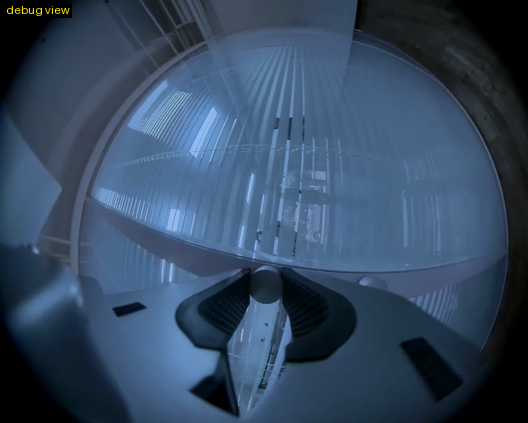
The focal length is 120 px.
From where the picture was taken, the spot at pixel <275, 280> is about 10.5 centimetres away.
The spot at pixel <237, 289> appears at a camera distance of 8.1 centimetres.
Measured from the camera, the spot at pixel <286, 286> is 9.8 centimetres away.
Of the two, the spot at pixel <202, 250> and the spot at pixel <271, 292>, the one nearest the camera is the spot at pixel <271, 292>.
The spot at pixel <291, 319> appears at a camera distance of 8.0 centimetres.
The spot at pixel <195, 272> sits 12.3 centimetres from the camera.
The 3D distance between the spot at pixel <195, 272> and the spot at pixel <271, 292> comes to 8.9 centimetres.
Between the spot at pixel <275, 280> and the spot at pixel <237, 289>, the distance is 3.9 centimetres.
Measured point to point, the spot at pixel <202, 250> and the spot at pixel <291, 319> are 11.0 centimetres apart.
